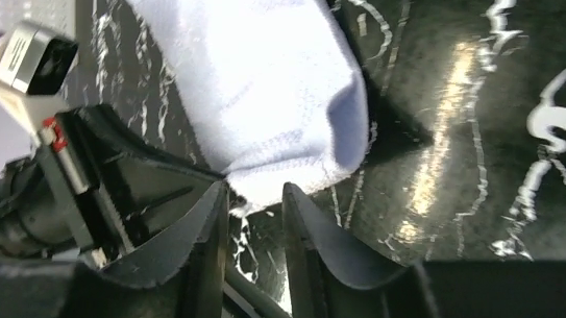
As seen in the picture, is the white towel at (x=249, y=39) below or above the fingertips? Above.
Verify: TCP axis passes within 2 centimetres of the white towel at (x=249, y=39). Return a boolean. False
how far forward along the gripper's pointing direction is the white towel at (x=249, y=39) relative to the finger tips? Approx. 13 centimetres.
